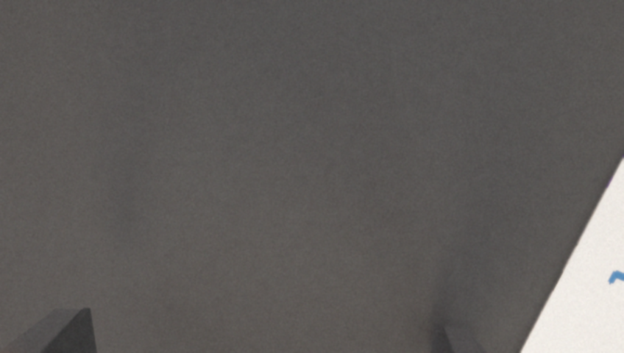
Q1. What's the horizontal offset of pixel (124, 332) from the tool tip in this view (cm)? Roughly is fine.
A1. left: 4 centimetres

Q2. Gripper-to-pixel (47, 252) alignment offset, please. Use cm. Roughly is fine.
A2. left: 6 centimetres / up: 0 centimetres

